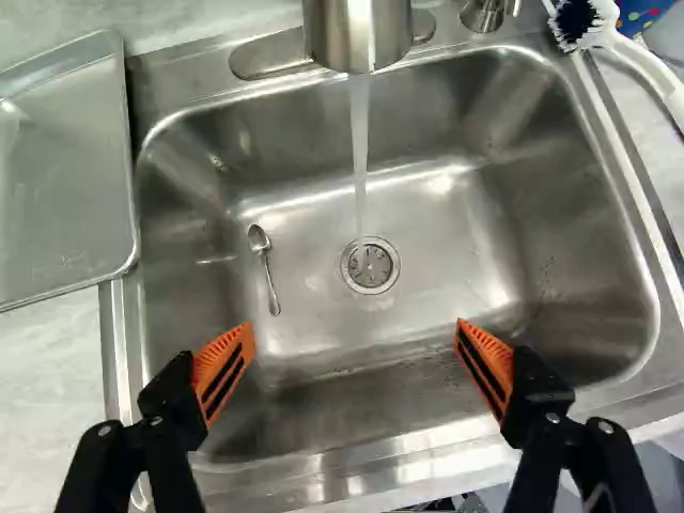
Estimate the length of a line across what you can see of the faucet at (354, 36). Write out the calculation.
Physical span ≈ 4.9 cm
Opposite edges: (305, 36), (413, 36)
Apparent span = 413 − 305 = 108 px
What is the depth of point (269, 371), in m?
0.452
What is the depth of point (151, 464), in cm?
8.7
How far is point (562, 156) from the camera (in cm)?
33.0
